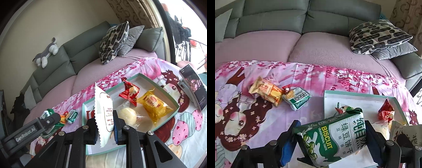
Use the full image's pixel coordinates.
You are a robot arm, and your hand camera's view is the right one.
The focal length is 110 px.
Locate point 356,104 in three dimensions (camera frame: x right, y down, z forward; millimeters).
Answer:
(124, 65, 324)

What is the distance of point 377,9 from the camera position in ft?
2.75

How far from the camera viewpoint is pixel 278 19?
806 millimetres

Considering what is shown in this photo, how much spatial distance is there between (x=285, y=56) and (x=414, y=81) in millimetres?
939

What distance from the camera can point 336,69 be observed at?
45.8 centimetres

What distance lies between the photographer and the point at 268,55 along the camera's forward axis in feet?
1.66

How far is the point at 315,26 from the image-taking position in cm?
86.4

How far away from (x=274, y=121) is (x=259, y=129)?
0.160 feet

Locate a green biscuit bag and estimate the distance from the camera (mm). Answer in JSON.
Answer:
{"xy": [335, 139], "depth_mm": 80}

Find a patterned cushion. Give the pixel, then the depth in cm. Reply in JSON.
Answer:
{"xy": [377, 36], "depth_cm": 52.4}

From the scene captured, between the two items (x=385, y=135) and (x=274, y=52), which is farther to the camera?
(x=274, y=52)

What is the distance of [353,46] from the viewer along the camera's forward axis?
60.7 centimetres

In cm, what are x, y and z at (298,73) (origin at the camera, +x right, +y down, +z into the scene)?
(-7.5, -3.9, 40.1)

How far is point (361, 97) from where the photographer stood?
33.4 cm

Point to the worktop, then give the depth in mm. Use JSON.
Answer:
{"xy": [299, 113], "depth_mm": 278}

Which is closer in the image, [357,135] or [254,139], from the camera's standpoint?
[357,135]

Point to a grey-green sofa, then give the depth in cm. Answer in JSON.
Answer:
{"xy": [279, 14], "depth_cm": 80.1}

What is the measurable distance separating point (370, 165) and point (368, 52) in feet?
1.98

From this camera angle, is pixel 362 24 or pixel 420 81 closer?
pixel 362 24

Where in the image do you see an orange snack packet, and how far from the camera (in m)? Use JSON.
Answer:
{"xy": [266, 90], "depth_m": 0.266}

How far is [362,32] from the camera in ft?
1.95

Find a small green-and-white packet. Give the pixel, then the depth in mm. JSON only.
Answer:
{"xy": [298, 97], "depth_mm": 287}

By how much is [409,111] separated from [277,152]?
49.9 centimetres
